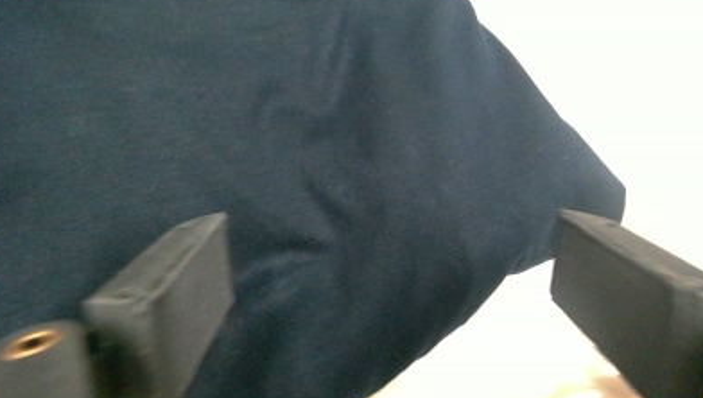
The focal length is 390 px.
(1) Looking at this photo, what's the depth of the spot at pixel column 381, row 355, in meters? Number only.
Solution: 0.113
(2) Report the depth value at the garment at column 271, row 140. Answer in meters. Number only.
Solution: 0.123
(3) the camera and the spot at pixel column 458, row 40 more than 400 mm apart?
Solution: No.
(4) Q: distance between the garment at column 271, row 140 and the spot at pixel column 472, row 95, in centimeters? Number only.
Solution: 7.5
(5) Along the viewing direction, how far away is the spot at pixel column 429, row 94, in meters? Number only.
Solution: 0.138
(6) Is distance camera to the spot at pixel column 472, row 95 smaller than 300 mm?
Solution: Yes.
